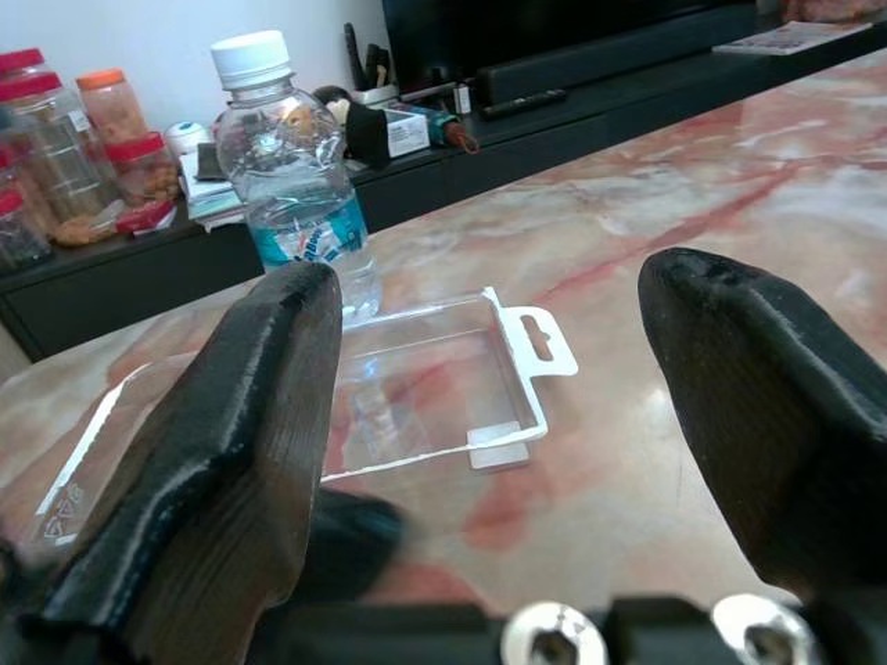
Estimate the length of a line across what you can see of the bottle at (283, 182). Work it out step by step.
Actual span ~ 4.8 cm
Endpoints: (237, 194), (346, 167)
Apparent span = sqrt((346 - 237)**2 + (194 - 167)**2) = 112 px
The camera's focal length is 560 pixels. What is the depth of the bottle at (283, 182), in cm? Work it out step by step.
Distance from the camera = focal length * actual span / apparent span = 560 * 4.8 / 112 = 24.0 cm
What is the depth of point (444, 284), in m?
0.300
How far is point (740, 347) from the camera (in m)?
0.068
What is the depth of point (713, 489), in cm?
8.0
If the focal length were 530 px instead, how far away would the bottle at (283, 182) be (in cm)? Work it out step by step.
Distance from the camera = focal length * actual span / apparent span = 530 * 4.8 / 112 = 22.7 cm
